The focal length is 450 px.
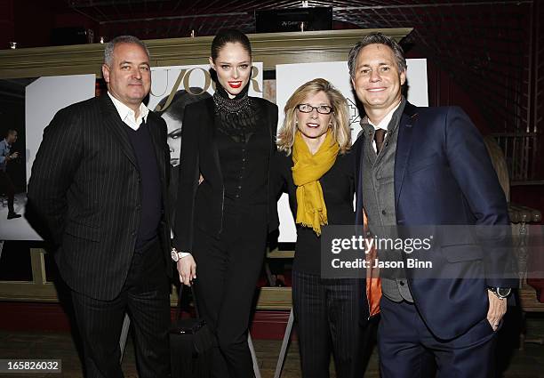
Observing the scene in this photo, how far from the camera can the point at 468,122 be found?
1.57 m

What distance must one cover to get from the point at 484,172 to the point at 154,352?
186 cm

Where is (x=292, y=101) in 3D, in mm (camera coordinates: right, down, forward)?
(97, -425, 2199)

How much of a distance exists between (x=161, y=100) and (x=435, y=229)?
2.17 meters

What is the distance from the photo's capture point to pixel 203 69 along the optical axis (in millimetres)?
3088

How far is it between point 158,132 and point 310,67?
1.18 meters

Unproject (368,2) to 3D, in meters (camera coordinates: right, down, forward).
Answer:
(1.30, -2.51, 6.07)

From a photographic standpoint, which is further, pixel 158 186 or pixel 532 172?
pixel 532 172

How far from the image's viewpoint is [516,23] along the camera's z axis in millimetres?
5383

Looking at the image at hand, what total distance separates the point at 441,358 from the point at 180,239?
48.6 inches

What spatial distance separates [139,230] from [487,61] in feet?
15.4

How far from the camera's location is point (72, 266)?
6.98 feet

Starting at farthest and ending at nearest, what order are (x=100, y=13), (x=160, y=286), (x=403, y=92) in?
(x=100, y=13) > (x=403, y=92) > (x=160, y=286)

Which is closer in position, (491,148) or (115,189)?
(115,189)

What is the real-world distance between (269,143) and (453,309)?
3.64 feet

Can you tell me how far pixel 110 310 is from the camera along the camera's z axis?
86.2 inches

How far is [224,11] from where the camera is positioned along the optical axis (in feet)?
21.0

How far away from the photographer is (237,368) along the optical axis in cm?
216

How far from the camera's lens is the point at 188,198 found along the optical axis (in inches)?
84.8

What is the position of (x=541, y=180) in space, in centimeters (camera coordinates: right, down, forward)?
(273, -8, 456)

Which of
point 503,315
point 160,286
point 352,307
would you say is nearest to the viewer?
point 503,315

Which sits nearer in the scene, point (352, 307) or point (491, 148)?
point (352, 307)

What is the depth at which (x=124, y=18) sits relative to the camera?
21.8ft
